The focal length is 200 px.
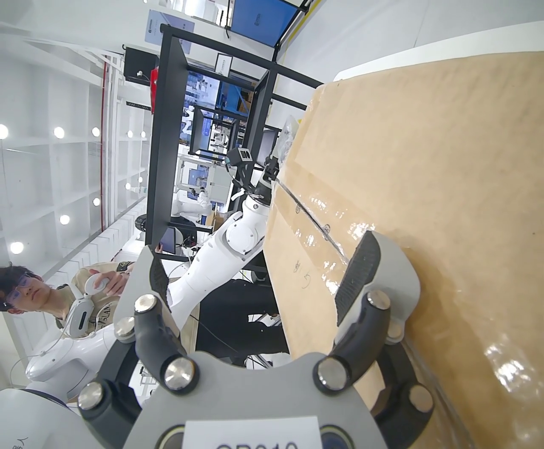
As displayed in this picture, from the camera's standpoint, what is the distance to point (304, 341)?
0.576ft

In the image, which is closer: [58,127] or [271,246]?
[271,246]

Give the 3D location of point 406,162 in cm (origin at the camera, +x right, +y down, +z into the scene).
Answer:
(8.2, -3.7, 11.4)

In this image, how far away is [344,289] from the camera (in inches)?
3.60

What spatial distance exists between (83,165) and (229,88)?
3618 millimetres

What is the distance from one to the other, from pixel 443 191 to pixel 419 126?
0.04 m

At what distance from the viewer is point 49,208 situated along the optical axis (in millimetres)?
3597

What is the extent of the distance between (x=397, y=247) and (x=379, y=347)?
0.04 m

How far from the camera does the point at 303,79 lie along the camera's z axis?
69.0 cm

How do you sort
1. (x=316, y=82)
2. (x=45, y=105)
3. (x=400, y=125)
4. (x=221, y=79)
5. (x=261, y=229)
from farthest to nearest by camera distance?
(x=45, y=105) > (x=221, y=79) > (x=316, y=82) > (x=261, y=229) > (x=400, y=125)

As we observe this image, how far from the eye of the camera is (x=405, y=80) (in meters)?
0.12

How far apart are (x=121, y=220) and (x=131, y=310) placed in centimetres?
631.8

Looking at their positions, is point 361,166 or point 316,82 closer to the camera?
point 361,166

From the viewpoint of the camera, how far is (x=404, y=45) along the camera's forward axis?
1.02 m

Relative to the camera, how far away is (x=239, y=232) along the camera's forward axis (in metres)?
0.47

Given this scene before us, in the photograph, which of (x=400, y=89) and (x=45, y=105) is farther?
(x=45, y=105)

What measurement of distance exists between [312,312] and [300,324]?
0.02 m

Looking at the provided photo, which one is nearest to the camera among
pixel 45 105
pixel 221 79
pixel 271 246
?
pixel 271 246

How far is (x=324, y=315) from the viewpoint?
0.513 ft

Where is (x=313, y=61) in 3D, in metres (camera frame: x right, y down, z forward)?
(0.547, -1.830, 2.158)

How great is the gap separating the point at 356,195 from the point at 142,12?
4575 millimetres

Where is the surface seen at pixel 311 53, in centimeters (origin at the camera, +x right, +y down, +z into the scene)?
(55.2, -199.0, 221.8)

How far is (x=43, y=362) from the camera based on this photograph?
0.41m
